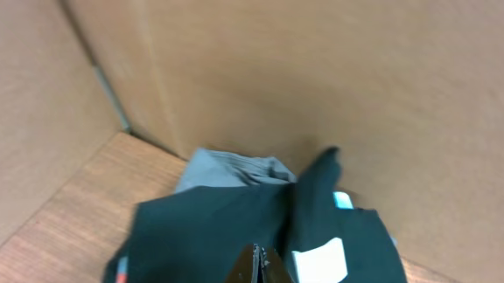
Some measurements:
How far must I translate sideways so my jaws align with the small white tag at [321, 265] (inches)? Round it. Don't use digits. Two inches to the right.
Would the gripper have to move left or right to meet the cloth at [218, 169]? Left.
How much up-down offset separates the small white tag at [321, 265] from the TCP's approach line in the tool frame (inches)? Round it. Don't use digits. Four inches down.
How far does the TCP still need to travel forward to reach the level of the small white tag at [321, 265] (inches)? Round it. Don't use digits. Three inches.
